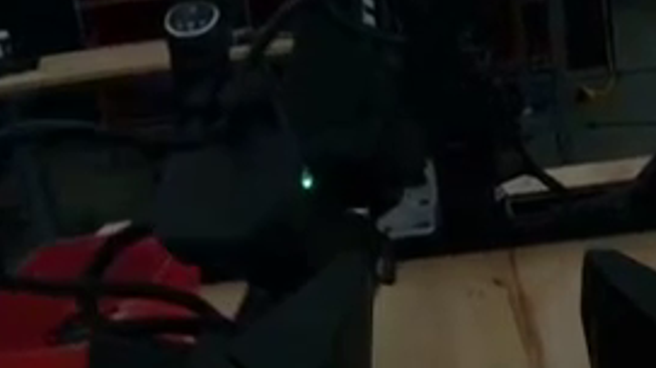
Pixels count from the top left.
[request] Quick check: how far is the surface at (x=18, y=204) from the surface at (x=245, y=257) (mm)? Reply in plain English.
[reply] The distance of the surface at (x=18, y=204) from the surface at (x=245, y=257) is about 3301 millimeters.
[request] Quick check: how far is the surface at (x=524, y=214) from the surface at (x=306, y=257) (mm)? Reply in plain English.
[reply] The distance of the surface at (x=524, y=214) from the surface at (x=306, y=257) is about 403 millimeters.
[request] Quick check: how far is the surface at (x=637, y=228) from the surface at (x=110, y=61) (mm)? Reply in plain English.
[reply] The distance of the surface at (x=637, y=228) from the surface at (x=110, y=61) is about 2674 millimeters.
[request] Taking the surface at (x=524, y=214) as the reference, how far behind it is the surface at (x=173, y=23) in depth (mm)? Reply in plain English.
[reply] Relative to the camera, the surface at (x=173, y=23) is deeper than the surface at (x=524, y=214) by 1071 millimeters.
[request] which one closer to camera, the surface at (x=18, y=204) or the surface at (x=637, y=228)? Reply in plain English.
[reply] When the surface at (x=18, y=204) and the surface at (x=637, y=228) are compared by distance to the camera, the closer is the surface at (x=637, y=228).
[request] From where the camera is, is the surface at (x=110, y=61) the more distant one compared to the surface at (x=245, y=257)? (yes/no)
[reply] yes
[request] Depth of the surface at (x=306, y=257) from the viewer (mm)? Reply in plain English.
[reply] The surface at (x=306, y=257) sits 305 millimeters from the camera.
